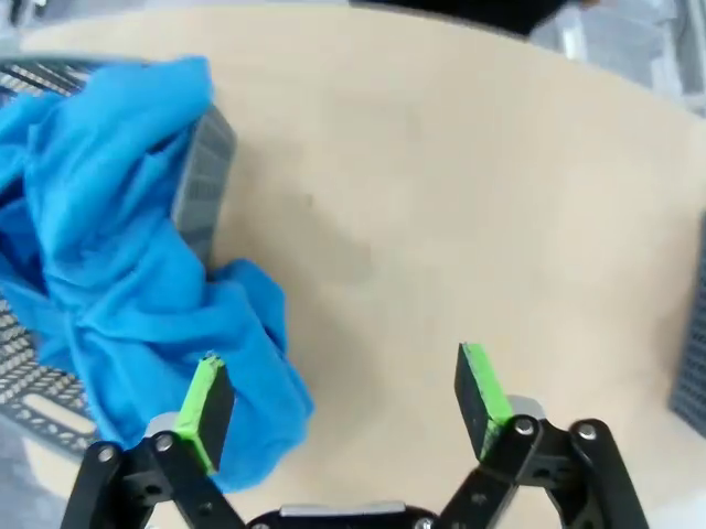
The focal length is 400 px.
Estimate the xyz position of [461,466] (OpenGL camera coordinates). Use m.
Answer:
(0.119, -0.211, -0.397)

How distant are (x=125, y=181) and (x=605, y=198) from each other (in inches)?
16.63

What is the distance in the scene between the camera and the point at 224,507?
0.07m

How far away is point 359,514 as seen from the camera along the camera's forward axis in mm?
73

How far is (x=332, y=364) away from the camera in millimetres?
370

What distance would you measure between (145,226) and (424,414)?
30.9cm

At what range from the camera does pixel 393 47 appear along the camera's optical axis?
0.32 meters

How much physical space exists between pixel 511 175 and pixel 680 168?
25.0cm

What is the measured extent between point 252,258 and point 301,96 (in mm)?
151

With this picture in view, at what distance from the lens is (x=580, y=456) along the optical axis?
8.0cm

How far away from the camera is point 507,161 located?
34.7cm

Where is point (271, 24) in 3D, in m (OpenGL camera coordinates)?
(-0.074, 0.229, -0.314)

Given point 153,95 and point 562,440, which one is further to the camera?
point 153,95

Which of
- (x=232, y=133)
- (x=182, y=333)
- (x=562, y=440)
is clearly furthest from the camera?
(x=232, y=133)

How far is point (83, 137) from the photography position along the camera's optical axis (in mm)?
170

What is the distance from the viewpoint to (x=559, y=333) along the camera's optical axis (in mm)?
378

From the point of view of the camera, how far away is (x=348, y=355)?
36.9cm

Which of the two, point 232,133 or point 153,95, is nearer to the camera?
point 153,95

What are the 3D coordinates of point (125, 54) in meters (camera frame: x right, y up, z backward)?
(-0.223, 0.216, -0.307)

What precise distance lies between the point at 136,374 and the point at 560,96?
43.0 cm

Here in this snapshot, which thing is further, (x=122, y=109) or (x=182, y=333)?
(x=182, y=333)

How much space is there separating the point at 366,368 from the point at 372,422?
0.196 ft

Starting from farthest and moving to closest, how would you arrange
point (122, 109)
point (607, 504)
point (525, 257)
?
point (525, 257)
point (122, 109)
point (607, 504)
